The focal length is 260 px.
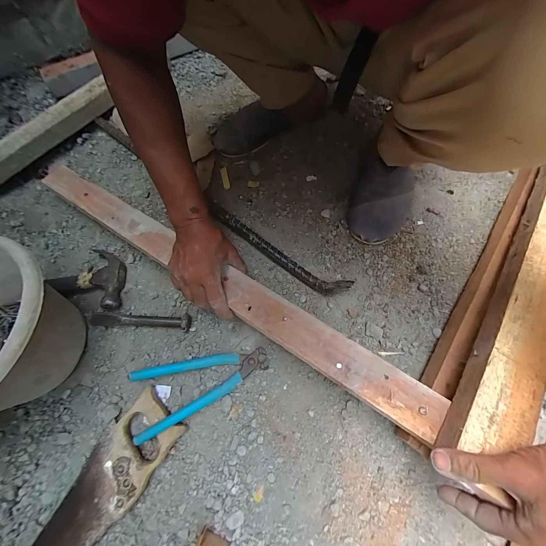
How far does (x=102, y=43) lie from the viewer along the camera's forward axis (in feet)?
0.949

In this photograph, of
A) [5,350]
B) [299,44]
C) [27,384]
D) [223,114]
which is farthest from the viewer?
[223,114]

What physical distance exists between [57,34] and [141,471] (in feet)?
3.536

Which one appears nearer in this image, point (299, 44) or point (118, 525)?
point (118, 525)

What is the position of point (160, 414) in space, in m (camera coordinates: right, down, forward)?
(-0.174, 0.218, 0.404)

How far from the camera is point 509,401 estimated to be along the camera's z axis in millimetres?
278

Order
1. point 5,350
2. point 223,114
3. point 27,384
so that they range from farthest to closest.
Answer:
point 223,114, point 27,384, point 5,350

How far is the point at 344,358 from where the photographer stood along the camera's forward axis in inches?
13.55

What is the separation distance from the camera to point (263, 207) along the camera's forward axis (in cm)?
54.0

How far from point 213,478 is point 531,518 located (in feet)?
1.169

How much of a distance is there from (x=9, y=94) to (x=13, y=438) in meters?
0.832

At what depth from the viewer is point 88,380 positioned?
450 millimetres

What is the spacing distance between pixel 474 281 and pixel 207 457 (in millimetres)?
505

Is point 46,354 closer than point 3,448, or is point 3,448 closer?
point 46,354

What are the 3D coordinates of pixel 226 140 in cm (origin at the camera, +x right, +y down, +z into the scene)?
(-10.4, -29.8, 58.8)

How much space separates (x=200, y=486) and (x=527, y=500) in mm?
381

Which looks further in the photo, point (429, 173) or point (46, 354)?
point (429, 173)

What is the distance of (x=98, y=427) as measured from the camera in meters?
0.423

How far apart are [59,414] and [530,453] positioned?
63.1cm

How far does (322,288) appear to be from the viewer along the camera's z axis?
0.446m

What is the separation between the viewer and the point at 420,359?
0.418 metres

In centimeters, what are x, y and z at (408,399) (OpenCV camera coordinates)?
(16.6, 15.5, 32.0)

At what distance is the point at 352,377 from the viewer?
335mm
